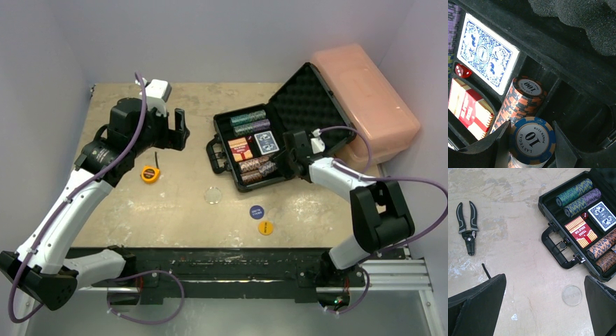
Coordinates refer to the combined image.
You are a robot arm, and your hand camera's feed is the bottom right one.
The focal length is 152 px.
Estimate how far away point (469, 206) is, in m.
0.478
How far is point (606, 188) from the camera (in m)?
0.494
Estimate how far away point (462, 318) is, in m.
0.075
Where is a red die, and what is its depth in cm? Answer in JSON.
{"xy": [584, 215], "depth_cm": 49.5}
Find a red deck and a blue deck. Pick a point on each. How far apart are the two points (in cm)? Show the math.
Red deck: at (580, 231), depth ≈ 47.4 cm
Blue deck: at (602, 216), depth ≈ 50.2 cm
Difference across the image ≈ 9.6 cm
Depth difference = 50.2 − 47.4 = 2.8 cm
Straight-line distance = √(difference across the image² + depth difference²) = √(9.6² + 2.8²) = 10.0 cm
